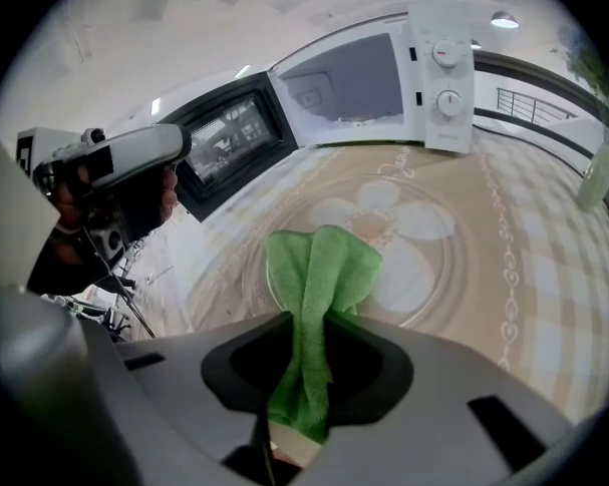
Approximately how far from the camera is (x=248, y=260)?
203mm

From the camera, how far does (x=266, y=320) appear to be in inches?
3.50

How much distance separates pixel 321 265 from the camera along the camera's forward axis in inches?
4.39

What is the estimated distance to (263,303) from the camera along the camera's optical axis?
152 millimetres

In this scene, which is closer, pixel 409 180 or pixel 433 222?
pixel 433 222

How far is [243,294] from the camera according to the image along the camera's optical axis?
16.9cm

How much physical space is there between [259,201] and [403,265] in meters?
0.282

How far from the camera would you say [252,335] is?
2.74 inches

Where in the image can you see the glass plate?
(425, 276)

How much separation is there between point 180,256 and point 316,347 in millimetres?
371

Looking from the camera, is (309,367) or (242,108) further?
(242,108)

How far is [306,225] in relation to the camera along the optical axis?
0.660 ft

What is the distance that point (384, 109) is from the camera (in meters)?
0.334

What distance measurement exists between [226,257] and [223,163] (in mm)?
246

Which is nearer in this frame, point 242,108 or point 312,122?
point 242,108

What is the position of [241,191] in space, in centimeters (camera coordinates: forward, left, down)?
(38.0, 17.0, -13.7)

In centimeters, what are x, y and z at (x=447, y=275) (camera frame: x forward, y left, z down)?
(9.8, -12.2, 2.8)

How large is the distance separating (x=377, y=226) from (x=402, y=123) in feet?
0.810
